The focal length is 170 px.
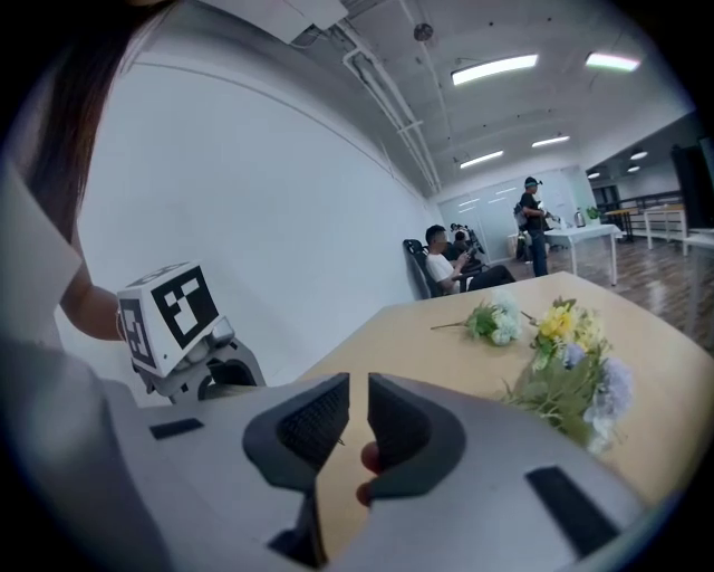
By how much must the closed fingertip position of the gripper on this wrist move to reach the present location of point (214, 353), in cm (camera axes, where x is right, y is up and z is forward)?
(-14.1, -1.5, 3.1)

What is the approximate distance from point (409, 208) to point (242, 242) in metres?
2.440

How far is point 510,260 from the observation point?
326.0cm

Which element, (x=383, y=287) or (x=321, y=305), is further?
(x=383, y=287)

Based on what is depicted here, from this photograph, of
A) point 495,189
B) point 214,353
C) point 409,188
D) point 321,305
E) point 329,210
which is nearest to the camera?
point 214,353

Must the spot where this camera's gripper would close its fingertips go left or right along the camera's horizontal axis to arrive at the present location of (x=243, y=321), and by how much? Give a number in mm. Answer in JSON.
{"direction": "left", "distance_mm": 321}

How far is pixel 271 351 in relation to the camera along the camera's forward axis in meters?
0.474

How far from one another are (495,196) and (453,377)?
5.078 m

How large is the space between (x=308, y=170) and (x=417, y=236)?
6.160 ft

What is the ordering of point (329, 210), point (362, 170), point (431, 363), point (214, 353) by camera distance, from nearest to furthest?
point (214, 353)
point (431, 363)
point (329, 210)
point (362, 170)

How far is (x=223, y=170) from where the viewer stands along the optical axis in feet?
1.369

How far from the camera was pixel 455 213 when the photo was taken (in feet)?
12.917

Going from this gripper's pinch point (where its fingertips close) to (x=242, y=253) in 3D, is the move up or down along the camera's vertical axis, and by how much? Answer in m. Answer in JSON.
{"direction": "up", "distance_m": 0.163}

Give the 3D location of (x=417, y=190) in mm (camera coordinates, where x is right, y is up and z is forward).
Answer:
(1339, 2175, 3327)

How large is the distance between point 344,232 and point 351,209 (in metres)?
0.236

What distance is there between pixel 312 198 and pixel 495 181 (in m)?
4.972

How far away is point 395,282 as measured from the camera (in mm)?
1318

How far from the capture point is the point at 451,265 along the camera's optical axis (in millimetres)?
1606

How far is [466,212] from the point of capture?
376.4cm

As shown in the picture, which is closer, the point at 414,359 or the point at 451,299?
the point at 414,359

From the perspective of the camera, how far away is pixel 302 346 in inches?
22.38

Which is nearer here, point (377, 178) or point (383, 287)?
point (383, 287)

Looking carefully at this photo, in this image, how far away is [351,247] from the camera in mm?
942

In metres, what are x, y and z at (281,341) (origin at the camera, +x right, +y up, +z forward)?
(-0.248, -0.173, 0.511)

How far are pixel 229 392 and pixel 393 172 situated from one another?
2.692 metres

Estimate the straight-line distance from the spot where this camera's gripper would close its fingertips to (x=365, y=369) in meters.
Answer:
0.386

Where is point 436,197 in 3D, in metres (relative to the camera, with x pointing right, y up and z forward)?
(2.204, 2.535, 4.109)
